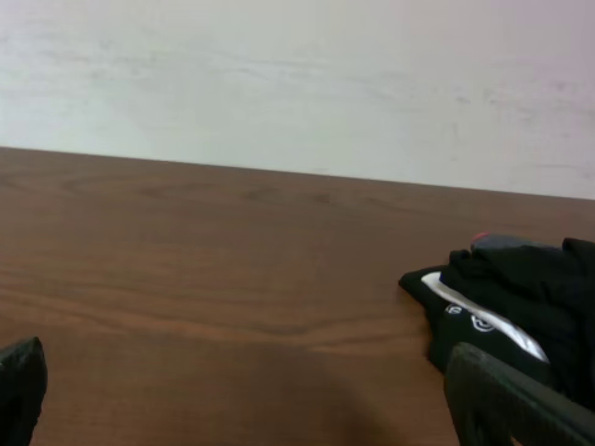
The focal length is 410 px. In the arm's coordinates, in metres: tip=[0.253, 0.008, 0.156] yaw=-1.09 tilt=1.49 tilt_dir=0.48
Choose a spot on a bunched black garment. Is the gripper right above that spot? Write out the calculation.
Bunched black garment: at (550, 313)
Where the gripper would land: below the image
Offset right in the image ≈ 0.216 m
Offset up in the image ≈ 0.155 m
Image right, in the arm's axes = (cos(yaw), sin(yaw)) = (cos(-1.09), sin(-1.09)) = (0.462, -0.887)
Image up, in the arm's axes = (-sin(yaw), cos(yaw)) = (0.887, 0.462)
Move = offset right × image right + offset up × image up = 0.216 × (0.462, -0.887) + 0.155 × (0.887, 0.462) = (0.237, -0.120) m
Target = tip + move = (0.253, 0.008) + (0.237, -0.120) = (0.490, -0.112) m
Length of the move = √(0.237² + (-0.120)²) = 0.266 m
Lined up (within 0.02 m)? 0.266 ≥ 0.02, so no
